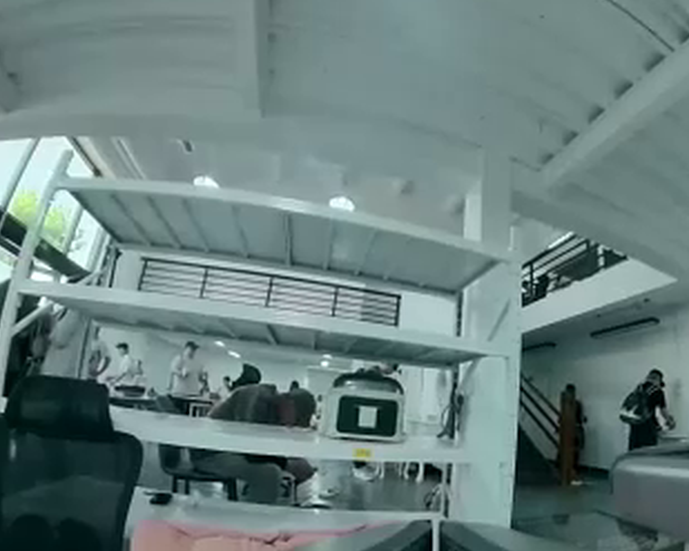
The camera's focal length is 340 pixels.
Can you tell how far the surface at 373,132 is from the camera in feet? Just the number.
7.0
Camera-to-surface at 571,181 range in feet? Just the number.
7.1
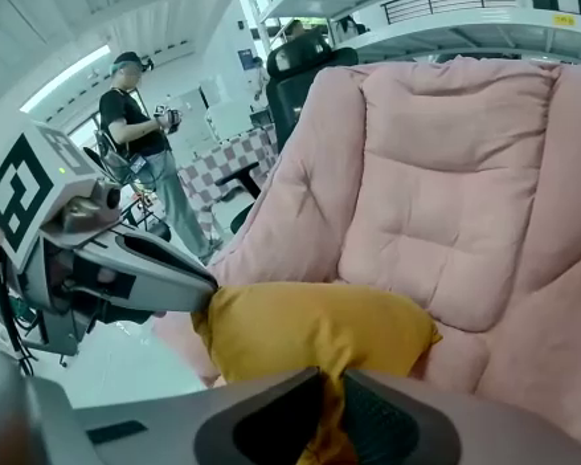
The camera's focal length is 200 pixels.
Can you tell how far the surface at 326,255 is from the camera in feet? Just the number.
1.4
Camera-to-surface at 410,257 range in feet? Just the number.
1.1
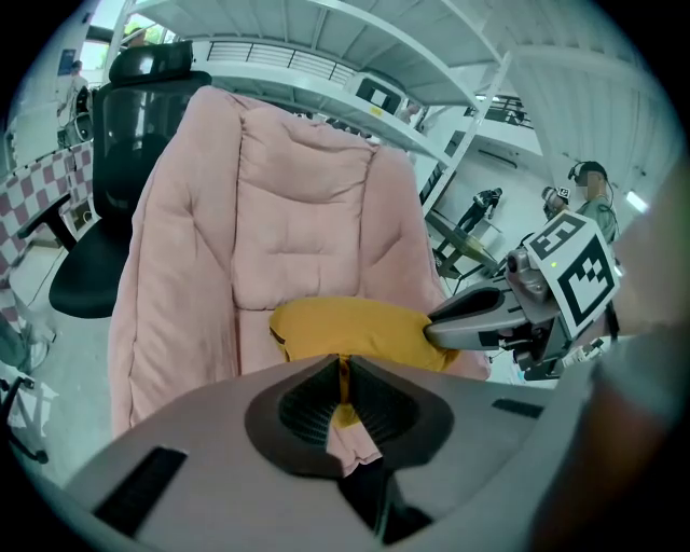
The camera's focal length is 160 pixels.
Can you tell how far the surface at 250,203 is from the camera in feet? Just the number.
1.1
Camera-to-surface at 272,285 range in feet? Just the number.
1.2
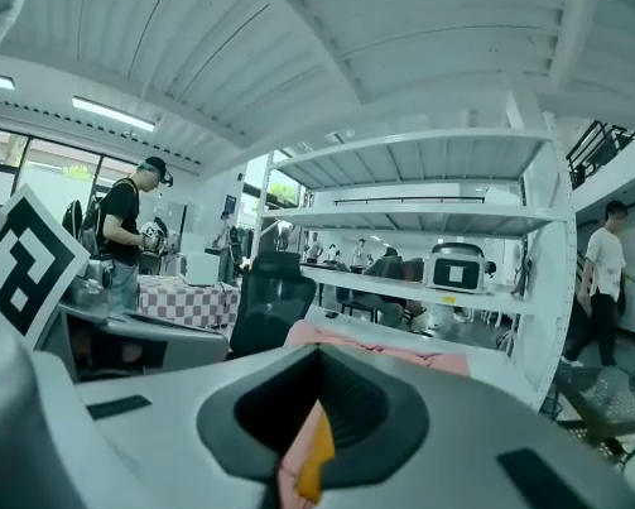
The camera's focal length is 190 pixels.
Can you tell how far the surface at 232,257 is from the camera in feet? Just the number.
12.1
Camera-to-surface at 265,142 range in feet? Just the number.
8.0
